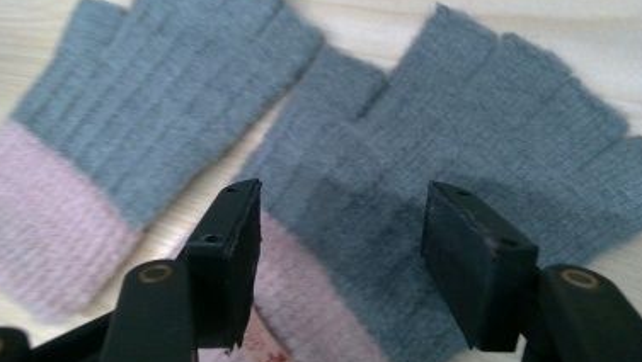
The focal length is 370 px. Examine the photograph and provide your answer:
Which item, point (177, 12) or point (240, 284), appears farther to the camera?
point (177, 12)

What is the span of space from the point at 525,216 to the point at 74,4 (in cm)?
21.9

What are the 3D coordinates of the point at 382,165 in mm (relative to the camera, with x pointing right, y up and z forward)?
(20, 5, 124)

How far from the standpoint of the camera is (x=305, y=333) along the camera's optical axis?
4.83 inches

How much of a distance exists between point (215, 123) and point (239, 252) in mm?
76

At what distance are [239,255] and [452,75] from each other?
0.093 metres

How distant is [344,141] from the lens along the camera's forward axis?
0.127m

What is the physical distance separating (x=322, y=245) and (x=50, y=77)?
0.142 meters

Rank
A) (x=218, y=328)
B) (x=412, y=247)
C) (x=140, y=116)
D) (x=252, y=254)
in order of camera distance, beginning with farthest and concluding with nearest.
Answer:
(x=140, y=116) → (x=412, y=247) → (x=252, y=254) → (x=218, y=328)

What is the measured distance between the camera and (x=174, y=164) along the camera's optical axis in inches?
5.40

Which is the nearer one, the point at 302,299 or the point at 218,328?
the point at 218,328

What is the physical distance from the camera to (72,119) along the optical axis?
149mm

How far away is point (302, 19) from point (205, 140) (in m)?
0.059

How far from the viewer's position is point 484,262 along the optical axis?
0.069 meters

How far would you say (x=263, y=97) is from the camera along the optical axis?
0.455 feet

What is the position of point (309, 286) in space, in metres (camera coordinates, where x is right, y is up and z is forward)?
(-0.004, -0.036, 0.126)

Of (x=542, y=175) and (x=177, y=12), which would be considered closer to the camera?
(x=542, y=175)

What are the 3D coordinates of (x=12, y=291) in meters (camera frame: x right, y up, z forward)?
(-0.116, -0.042, 0.134)

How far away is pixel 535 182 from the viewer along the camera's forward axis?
0.113 m

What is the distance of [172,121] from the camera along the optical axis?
142 mm

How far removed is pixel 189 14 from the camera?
15.0 centimetres

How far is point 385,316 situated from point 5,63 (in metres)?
0.218

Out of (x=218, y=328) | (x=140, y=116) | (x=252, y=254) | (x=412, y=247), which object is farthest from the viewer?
(x=140, y=116)
